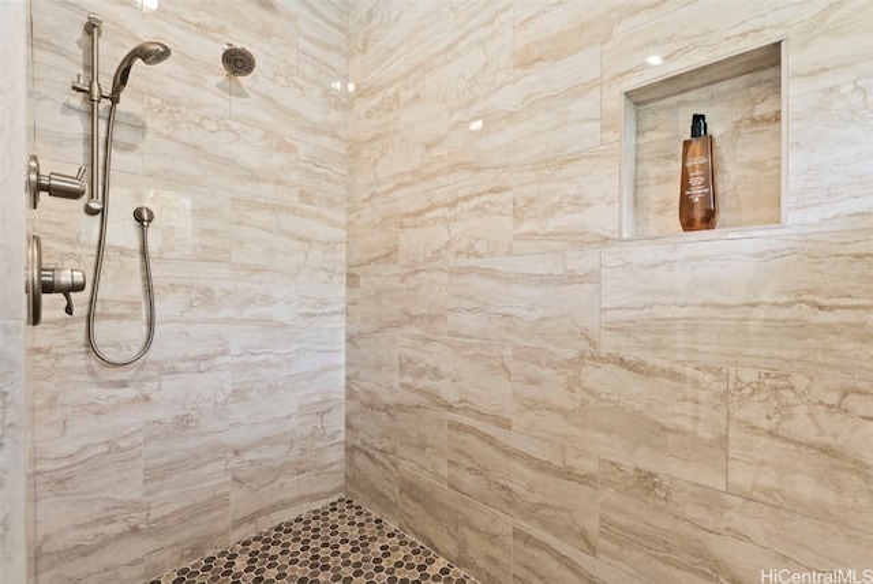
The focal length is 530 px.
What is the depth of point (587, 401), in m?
1.44
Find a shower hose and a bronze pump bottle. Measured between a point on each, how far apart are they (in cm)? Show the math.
Shower hose: pixel (101, 264), depth ≈ 157.2 cm
Bronze pump bottle: pixel (697, 179), depth ≈ 129.2 cm
Difference in the image plane ≈ 163.2 cm
Depth difference = 157.2 - 129.2 = 28.0 cm
Straight-line distance = √(difference in the image plane² + depth difference²) = √(163.2² + 28.0²) = 165.6 cm
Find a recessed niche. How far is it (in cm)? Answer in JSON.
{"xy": [733, 133], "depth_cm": 128.3}
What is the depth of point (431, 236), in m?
1.84
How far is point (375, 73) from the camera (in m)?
2.06
